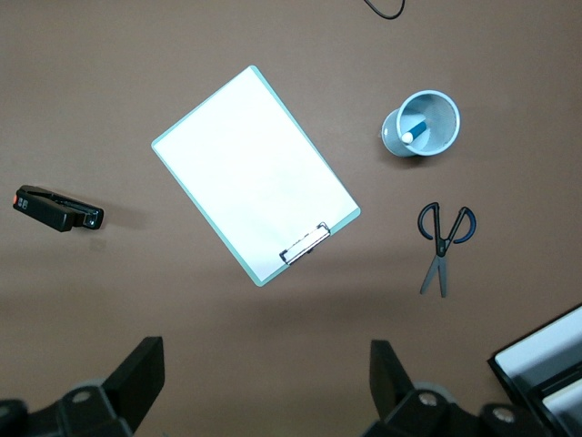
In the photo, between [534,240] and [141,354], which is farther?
[534,240]

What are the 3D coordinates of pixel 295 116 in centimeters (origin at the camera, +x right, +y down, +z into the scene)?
(0.3, -17.4, 58.9)

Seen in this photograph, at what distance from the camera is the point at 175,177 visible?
1.975ft

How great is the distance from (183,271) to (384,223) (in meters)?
0.36

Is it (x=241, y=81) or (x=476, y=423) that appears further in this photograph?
(x=241, y=81)

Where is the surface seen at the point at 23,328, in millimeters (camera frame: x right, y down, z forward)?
(-487, 195, 629)

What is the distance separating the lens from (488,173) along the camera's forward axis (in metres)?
0.59

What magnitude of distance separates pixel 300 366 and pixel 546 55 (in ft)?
2.19

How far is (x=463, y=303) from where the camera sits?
608mm

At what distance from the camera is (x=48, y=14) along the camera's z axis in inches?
22.98

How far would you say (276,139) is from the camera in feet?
1.94

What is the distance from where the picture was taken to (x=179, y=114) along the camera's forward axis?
0.59 m

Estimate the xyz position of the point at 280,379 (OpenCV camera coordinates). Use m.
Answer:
(-0.023, 0.284, 0.626)

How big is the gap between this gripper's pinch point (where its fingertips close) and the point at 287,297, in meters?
0.46

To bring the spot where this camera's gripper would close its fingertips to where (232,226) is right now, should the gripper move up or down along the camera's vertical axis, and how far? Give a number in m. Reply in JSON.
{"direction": "up", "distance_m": 0.049}

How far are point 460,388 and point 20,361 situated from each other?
2.607ft

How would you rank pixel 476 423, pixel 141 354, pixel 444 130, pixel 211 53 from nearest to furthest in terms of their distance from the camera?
pixel 476 423 → pixel 141 354 → pixel 444 130 → pixel 211 53

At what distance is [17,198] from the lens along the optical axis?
1.841 feet

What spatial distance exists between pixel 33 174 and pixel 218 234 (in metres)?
0.34

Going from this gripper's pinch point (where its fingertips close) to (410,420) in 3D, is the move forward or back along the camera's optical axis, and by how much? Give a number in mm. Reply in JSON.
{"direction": "back", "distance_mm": 68}

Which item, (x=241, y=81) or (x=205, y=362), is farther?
(x=205, y=362)

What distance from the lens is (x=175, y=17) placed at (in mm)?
580

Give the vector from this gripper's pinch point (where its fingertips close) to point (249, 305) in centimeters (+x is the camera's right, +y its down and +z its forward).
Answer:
(-6.6, 9.0, 45.3)

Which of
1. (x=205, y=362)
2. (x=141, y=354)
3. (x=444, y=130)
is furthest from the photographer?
(x=205, y=362)

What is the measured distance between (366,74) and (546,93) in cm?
30.1

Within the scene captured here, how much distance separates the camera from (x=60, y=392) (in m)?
0.64

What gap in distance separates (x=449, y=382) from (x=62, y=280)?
71.2 cm
